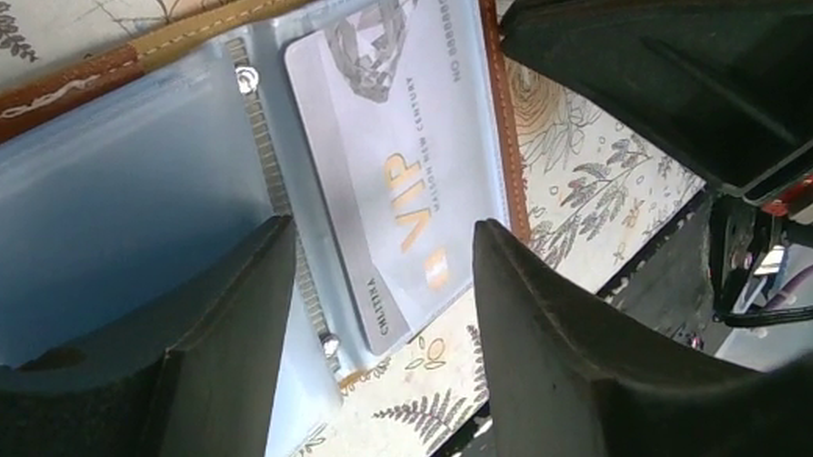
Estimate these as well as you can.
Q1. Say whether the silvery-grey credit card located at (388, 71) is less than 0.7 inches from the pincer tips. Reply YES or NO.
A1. NO.

